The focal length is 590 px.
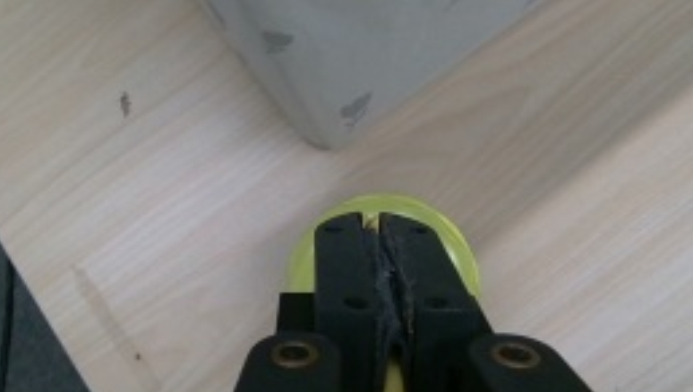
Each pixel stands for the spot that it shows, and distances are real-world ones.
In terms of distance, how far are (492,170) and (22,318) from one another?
957 mm

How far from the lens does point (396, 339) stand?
0.295ft

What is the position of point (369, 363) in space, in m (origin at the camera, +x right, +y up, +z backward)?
(0.003, -0.025, -0.085)

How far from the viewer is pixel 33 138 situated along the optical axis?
0.359m

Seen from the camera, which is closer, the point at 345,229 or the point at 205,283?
the point at 345,229

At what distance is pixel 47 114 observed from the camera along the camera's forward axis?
361 mm

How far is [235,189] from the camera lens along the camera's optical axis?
0.339 meters

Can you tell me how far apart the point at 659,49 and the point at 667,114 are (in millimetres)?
37

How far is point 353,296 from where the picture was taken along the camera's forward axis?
0.292 feet

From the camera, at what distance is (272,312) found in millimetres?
321

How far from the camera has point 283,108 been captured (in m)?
0.317

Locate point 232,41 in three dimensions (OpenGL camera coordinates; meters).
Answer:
(-0.063, 0.085, -0.325)

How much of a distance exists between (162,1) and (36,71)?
9.3 cm

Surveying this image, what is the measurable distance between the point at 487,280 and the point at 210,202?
0.162 meters

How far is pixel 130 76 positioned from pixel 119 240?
10.3 centimetres

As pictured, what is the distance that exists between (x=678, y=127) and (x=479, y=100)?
10.5 cm

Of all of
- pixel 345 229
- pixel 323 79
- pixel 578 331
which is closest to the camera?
pixel 345 229

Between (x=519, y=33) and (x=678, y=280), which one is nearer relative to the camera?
(x=678, y=280)

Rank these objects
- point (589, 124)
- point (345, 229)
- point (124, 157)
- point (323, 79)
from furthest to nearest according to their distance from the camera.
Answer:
1. point (124, 157)
2. point (589, 124)
3. point (323, 79)
4. point (345, 229)

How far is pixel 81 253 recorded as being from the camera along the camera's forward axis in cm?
34.0

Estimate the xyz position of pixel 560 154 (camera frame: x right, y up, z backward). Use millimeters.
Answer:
(116, 22, -325)

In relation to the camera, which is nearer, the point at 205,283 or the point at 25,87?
the point at 205,283

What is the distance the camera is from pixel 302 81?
0.250 meters
